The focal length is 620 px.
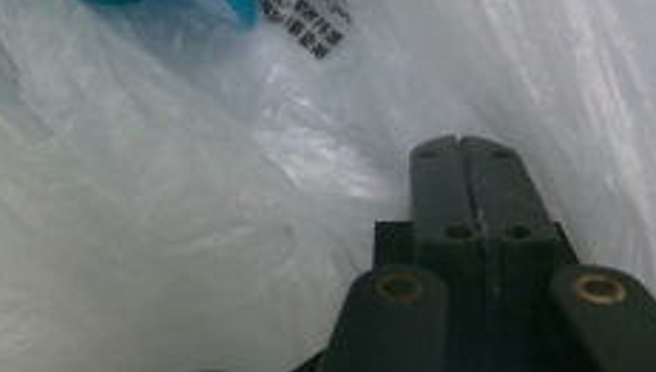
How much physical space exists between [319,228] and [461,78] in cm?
3.6

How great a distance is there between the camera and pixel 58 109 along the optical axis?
108mm

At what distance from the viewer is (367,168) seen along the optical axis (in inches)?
4.26

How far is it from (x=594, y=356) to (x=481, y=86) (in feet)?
0.19

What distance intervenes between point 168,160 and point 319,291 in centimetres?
3.3

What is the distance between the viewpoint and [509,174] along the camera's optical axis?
9.0 centimetres

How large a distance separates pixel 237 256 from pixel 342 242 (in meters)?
0.02

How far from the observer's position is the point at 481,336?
7.7 cm

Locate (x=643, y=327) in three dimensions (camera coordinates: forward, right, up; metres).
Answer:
(0.061, 0.032, -0.015)

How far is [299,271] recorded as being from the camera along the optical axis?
0.10 m

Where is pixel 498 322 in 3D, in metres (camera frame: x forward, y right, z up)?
(0.076, 0.021, -0.017)

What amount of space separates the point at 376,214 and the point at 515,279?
34mm

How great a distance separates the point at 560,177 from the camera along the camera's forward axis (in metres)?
0.10

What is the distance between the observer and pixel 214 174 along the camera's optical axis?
0.351 ft

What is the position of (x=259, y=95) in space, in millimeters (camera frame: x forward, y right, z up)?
(114, -12, 17)

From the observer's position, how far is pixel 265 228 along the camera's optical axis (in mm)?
105

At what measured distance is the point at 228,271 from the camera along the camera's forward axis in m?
0.10
